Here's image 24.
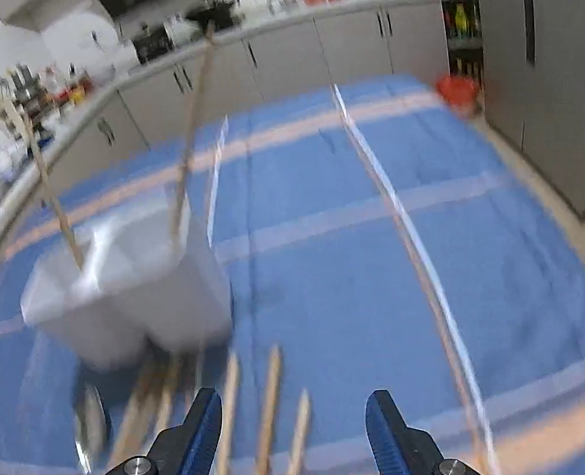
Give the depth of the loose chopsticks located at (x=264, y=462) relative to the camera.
0.19m
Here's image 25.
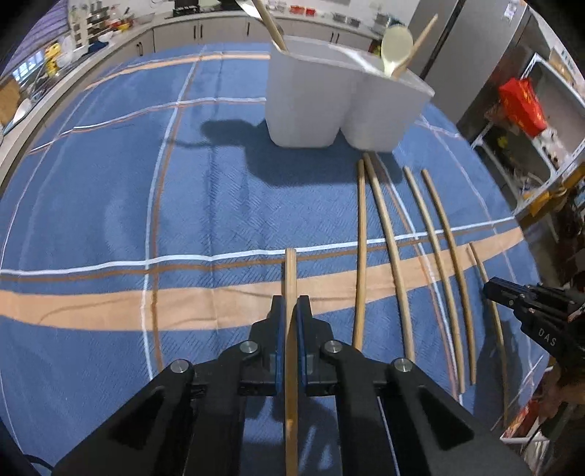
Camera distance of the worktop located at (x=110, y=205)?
0.14m
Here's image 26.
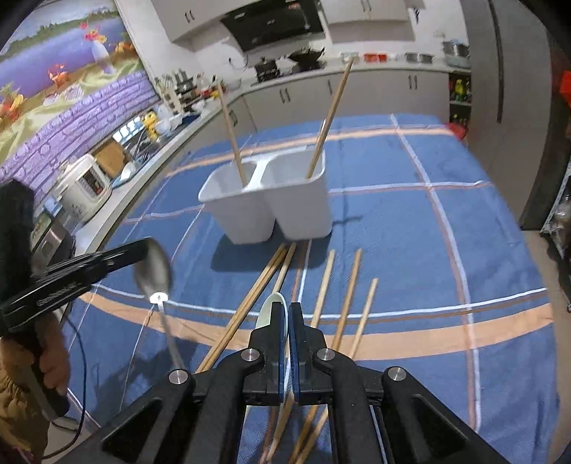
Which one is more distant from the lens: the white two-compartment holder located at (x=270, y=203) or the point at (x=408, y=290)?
the white two-compartment holder located at (x=270, y=203)
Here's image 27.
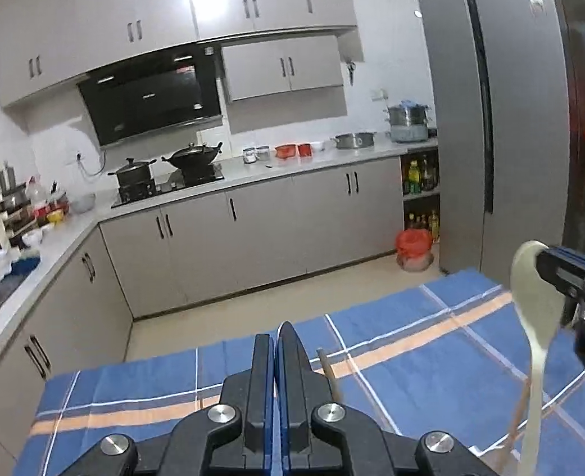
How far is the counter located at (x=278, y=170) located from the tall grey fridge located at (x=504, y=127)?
1.33m
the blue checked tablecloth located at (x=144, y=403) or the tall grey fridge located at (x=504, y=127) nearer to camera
the blue checked tablecloth
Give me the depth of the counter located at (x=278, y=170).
2.12m
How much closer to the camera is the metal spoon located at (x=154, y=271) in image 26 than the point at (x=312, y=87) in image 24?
1.86m
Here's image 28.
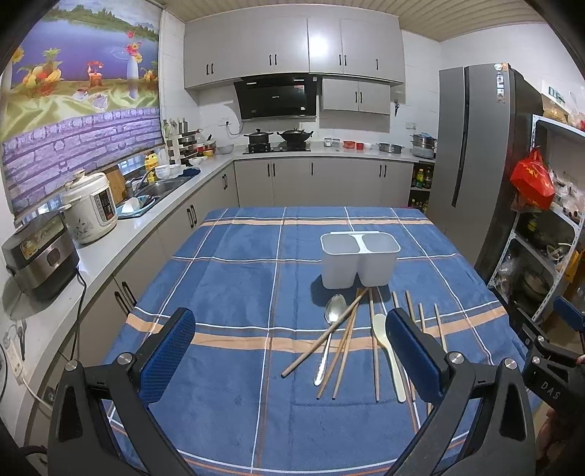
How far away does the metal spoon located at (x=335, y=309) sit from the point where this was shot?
0.39m
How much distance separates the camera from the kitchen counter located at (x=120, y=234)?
0.76m
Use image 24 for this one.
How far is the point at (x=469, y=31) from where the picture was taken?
1.84m
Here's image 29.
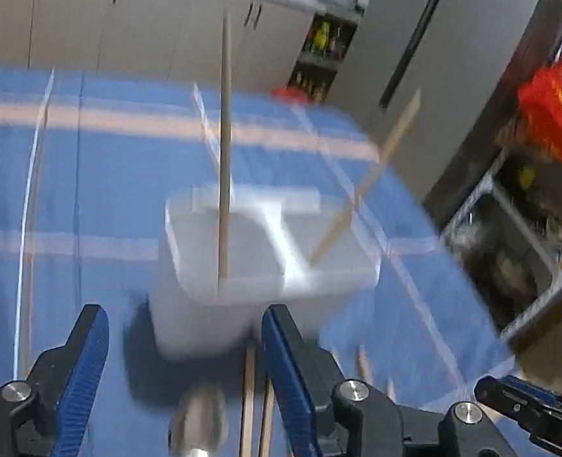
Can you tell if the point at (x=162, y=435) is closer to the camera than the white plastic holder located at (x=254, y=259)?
yes
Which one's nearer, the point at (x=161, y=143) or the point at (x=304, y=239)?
the point at (x=304, y=239)
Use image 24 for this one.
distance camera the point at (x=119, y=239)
0.25m
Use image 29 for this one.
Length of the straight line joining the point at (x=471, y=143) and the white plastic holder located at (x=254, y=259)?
1.45m
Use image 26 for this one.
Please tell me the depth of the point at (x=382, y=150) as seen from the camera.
0.40m
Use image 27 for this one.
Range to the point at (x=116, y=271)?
1.93m
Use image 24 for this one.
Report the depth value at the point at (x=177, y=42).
2.07m
